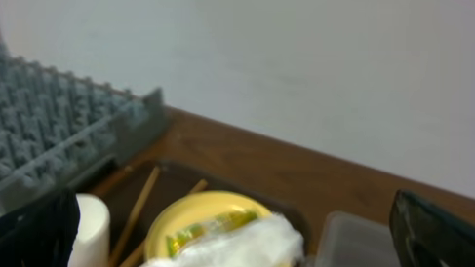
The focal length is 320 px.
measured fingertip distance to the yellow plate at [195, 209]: 40.0cm
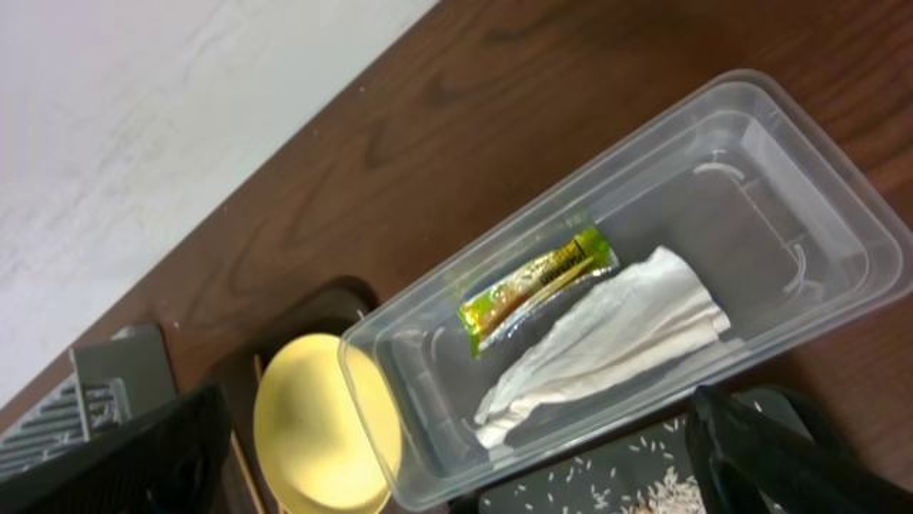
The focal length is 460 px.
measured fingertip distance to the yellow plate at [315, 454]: 43.7cm
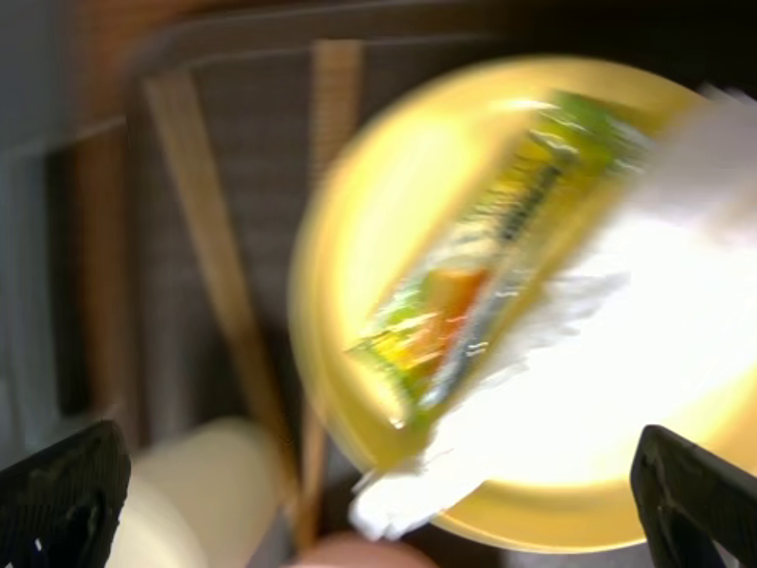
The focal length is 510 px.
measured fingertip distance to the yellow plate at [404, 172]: 14.1cm
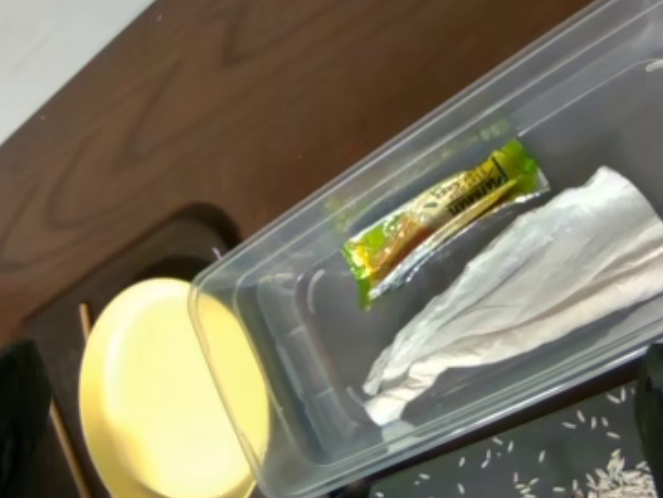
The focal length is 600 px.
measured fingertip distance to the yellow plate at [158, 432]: 43.8cm
